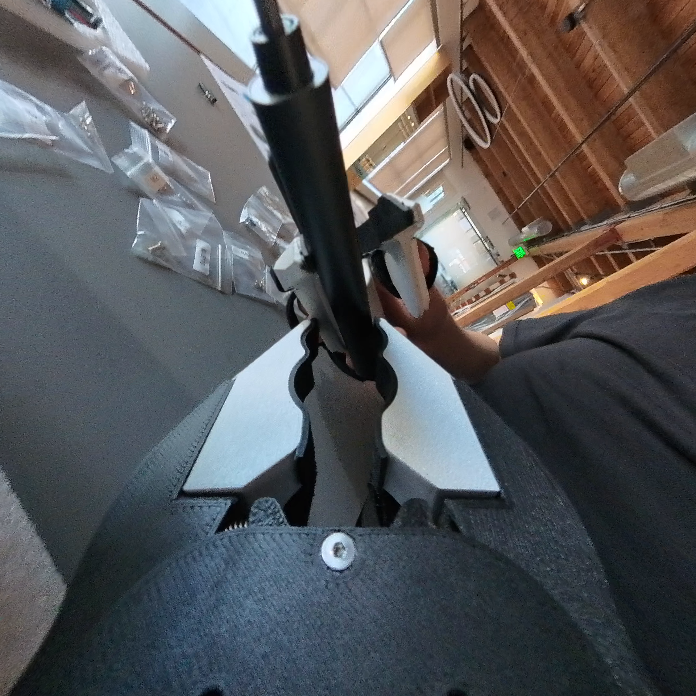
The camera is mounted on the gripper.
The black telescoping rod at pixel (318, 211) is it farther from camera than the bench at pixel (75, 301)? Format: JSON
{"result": false}

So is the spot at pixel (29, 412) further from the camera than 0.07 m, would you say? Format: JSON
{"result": true}

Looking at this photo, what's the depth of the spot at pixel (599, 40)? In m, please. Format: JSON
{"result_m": 2.543}

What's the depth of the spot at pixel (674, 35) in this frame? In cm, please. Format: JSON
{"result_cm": 233.6}

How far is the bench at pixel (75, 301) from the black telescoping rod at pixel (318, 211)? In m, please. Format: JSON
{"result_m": 0.125}

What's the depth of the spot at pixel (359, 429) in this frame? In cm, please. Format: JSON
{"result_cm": 25.1}

